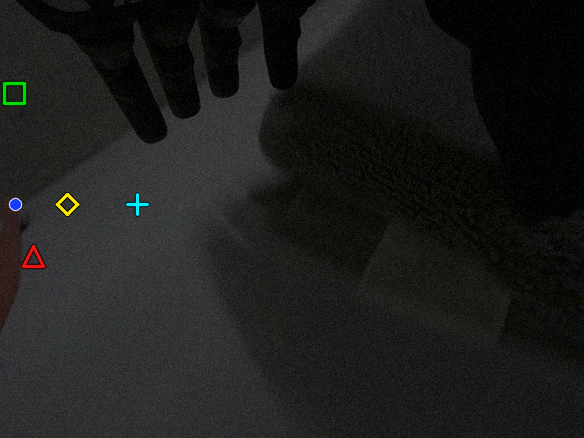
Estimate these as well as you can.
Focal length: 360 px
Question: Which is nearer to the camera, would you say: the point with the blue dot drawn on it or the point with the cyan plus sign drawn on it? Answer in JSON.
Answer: {"estimate": "point with the cyan plus sign drawn on it"}

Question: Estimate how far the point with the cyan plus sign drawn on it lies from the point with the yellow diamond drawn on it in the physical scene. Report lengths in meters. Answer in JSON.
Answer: {"estimate_m": 0.156}

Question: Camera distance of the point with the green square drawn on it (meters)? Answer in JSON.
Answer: {"estimate_m": 0.500}

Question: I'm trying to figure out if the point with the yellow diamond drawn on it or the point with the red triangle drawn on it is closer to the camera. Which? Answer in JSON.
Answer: {"estimate": "point with the red triangle drawn on it"}

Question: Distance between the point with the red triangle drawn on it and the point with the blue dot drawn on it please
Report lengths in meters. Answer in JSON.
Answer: {"estimate_m": 0.175}

